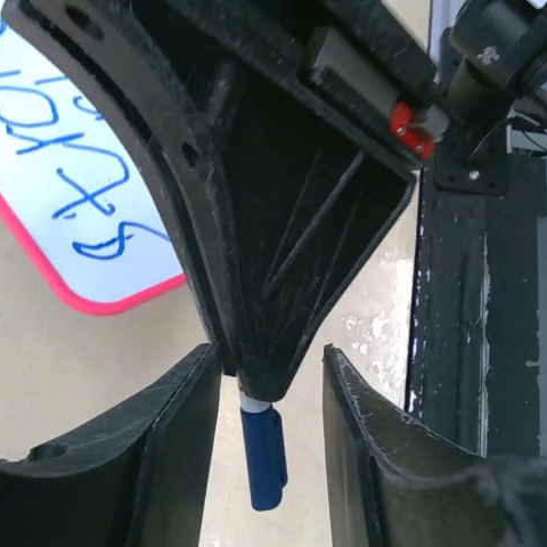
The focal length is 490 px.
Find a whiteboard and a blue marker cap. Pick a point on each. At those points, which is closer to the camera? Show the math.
Whiteboard: at (30, 137), depth: about 29.9 cm
Blue marker cap: at (258, 415), depth: about 15.7 cm
Compare the depths: 15.7 < 29.9
Closer: blue marker cap
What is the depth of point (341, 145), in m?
0.13
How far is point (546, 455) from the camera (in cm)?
40.1
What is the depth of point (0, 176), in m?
0.27
